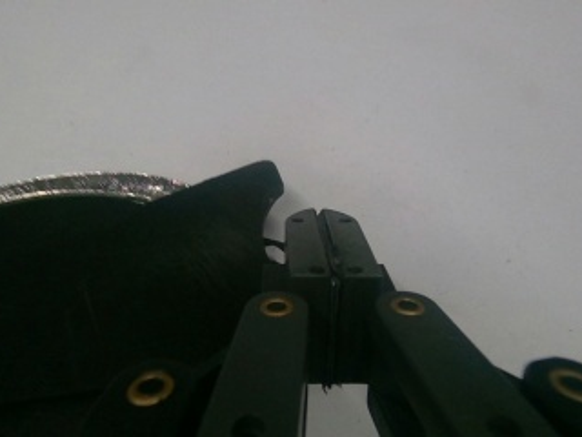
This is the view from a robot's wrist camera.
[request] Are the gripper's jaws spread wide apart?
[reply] No, the two jaws are closed together.
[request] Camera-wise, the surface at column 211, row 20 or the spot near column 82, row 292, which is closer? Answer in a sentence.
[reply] Weighing the surface at column 211, row 20 against the spot near column 82, row 292 for camera distance, the nearer is the spot near column 82, row 292.
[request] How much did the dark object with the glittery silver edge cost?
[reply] I can't tell its price from the photo.
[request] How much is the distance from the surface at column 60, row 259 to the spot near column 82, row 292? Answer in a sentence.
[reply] Measured in 3D, the distance from the surface at column 60, row 259 to the spot near column 82, row 292 is 0.6 in.
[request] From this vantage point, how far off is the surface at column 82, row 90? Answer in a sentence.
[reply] The surface at column 82, row 90 is at a depth of 7.3 in.
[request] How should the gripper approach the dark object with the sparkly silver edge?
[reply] Open the jaws first, then move in slowly and close gently on an exposed part of it, away from the sparkly trim.
